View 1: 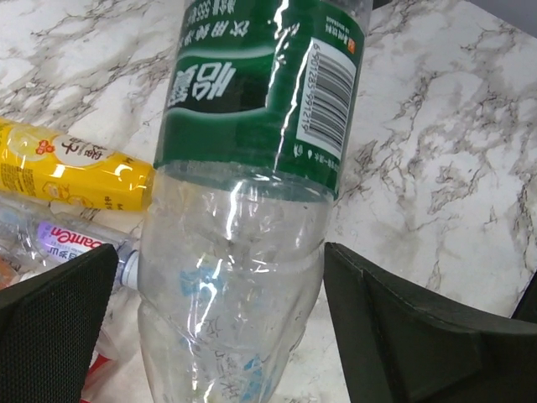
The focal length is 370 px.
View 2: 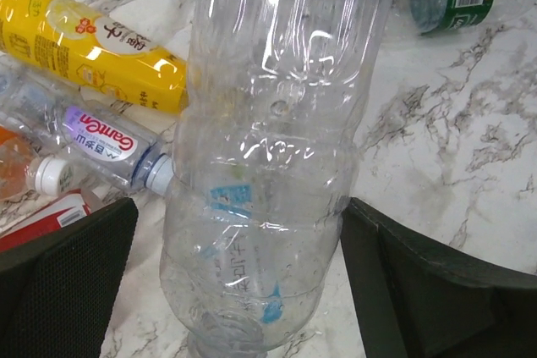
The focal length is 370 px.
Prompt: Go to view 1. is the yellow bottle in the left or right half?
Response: Left.

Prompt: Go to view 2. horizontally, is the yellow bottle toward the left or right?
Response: Left.

